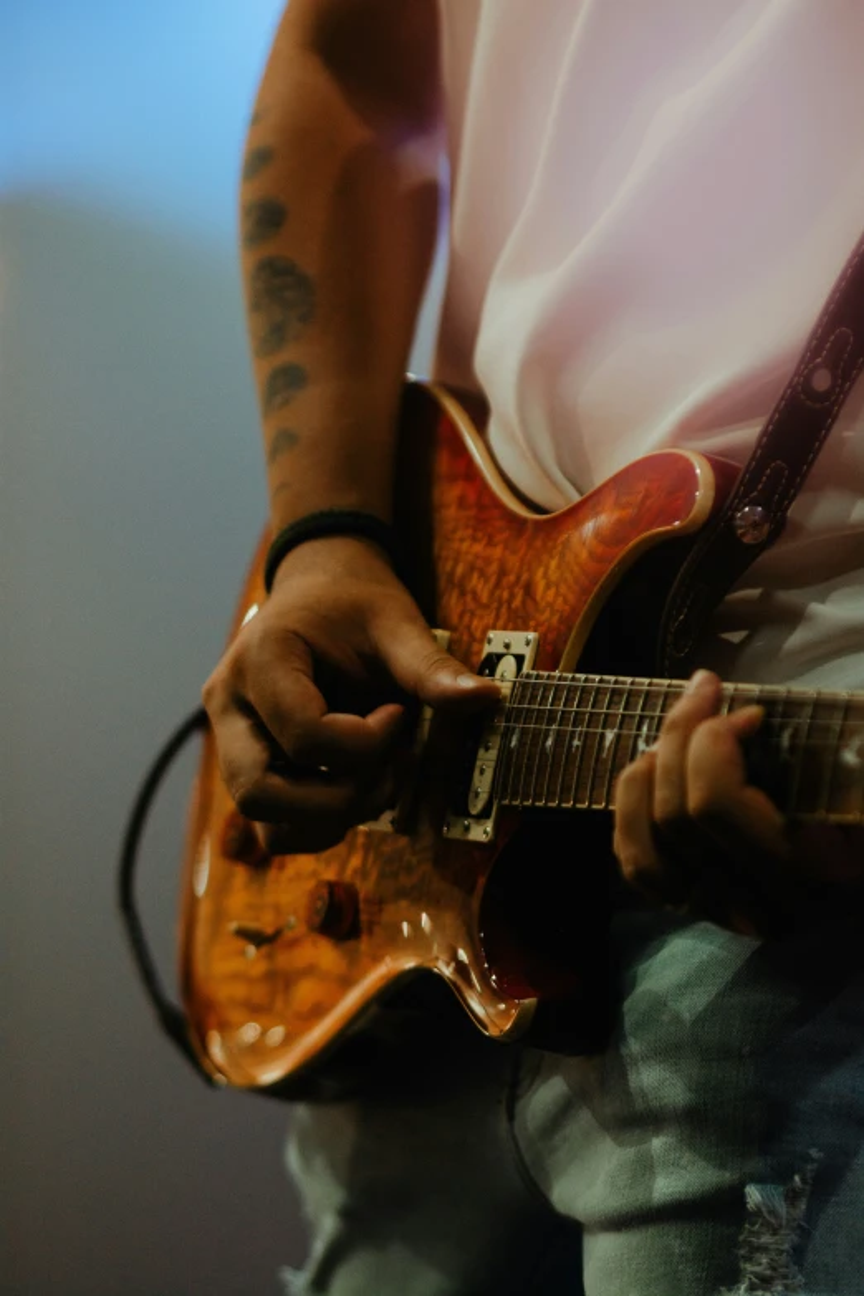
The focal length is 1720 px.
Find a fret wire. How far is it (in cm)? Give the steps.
Location: (614, 750)
Edge pixels: (603, 808), (626, 679)
Size in pixels = √((626 − 603)² + (808 − 679)²) = 131 px
True size ≈ 5.3 cm
Distance = focal length × true size / size in pixels = 1720 × 5.3 / 131 = 69.6 cm
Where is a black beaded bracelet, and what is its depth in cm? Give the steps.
Location: (328, 528)
Edge pixels: (268, 548), (388, 523)
Size in pixels = √((388 − 268)² + (548 − 523)²) = 123 px
True size ≈ 6.2 cm
Distance = focal length × true size / size in pixels = 1720 × 6.2 / 123 = 86.7 cm
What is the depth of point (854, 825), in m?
0.623
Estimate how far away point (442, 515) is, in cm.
87.8
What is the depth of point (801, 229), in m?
0.741
